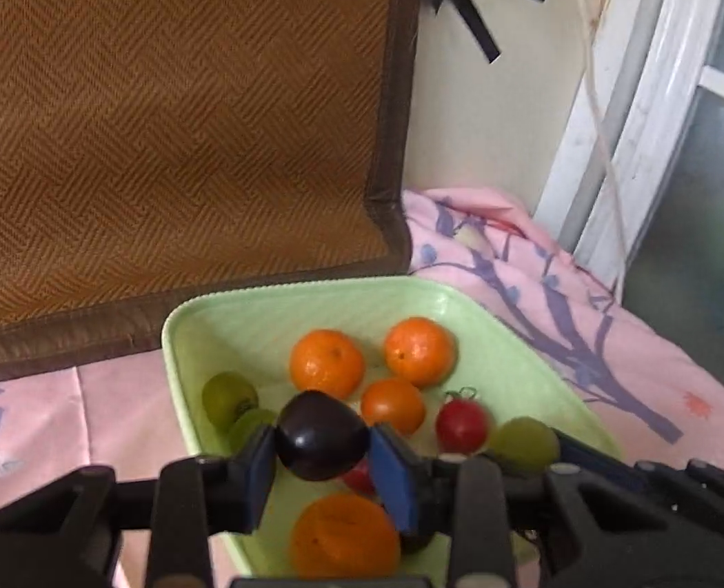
Operator: Need depth of the brown woven mat at (153,118) from the camera. (Unit: meters) Number only.
Robot: 0.286
Operator: Need depth of the spot at (25,298) from the camera. (Unit: meters) Number only.
Robot: 0.277
Operator: Need depth of the spot at (529,156) from the camera. (Unit: meters) Number only.
Robot: 0.541
Operator: Need depth of the spot at (454,17) from the camera. (Unit: meters) Number only.
Robot: 0.388
Operator: Need depth of the spot at (522,76) from the camera. (Unit: meters) Number only.
Robot: 0.470
Operator: Need depth of the spot at (519,18) from the camera. (Unit: meters) Number only.
Robot: 0.425
Operator: Can you see whether the spot at (347,443) or the spot at (128,214) is farther from the camera?
Robot: spot at (128,214)
Operator: The brown woven mat at (153,118) and the spot at (25,298): distance, in meters? Number only.
Robot: 0.141
